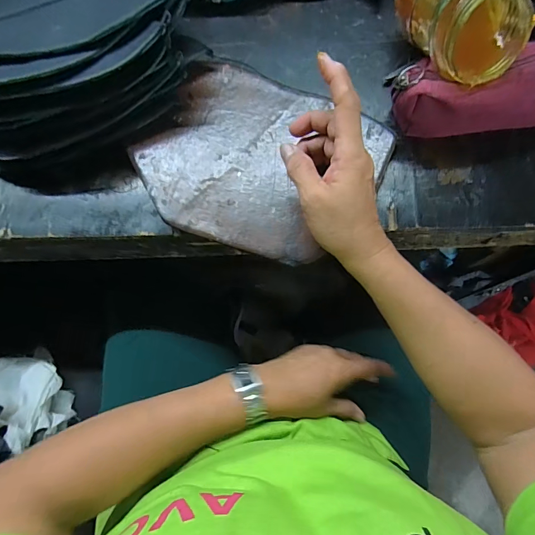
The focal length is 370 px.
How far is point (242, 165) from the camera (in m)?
0.362
